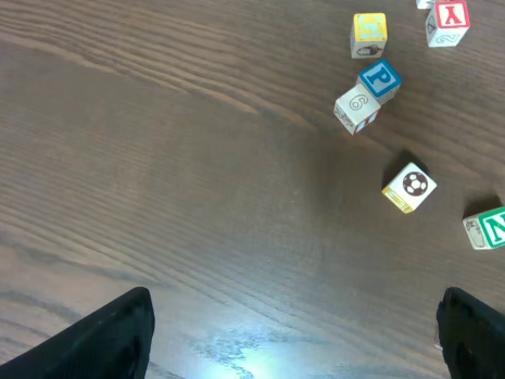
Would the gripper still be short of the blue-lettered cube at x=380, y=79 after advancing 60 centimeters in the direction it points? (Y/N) N
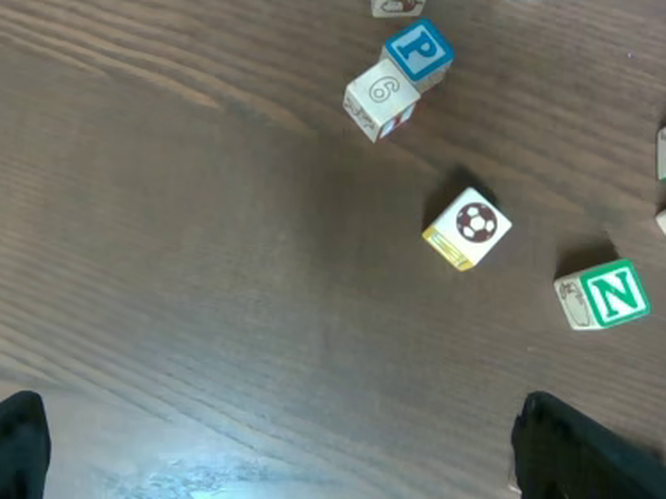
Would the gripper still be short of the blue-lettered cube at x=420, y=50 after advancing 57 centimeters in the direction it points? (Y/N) N
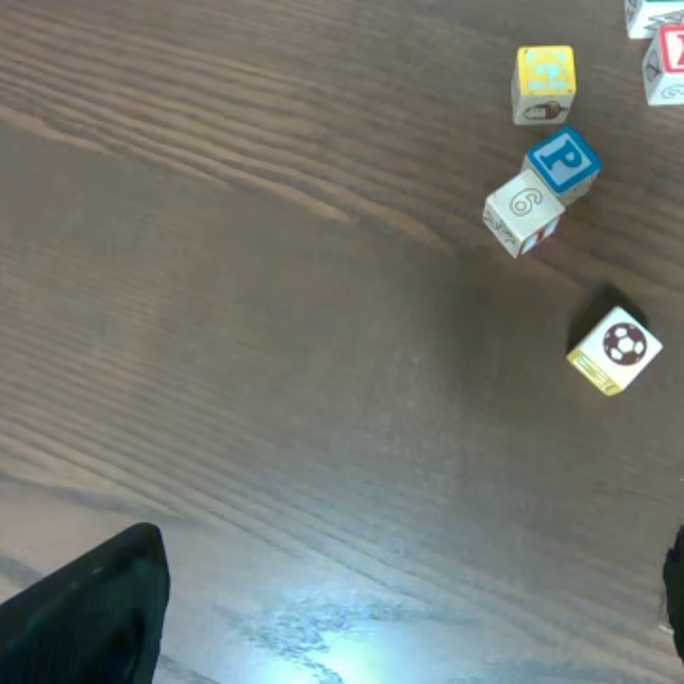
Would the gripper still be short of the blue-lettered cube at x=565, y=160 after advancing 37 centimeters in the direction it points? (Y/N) N
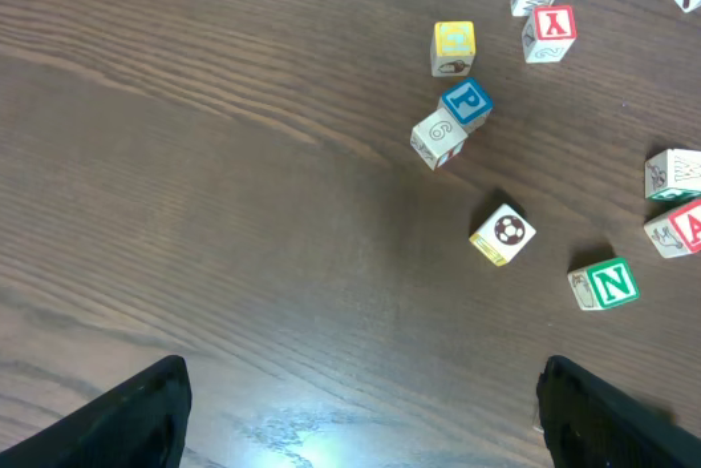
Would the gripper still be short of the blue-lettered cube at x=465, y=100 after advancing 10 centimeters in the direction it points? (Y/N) Y
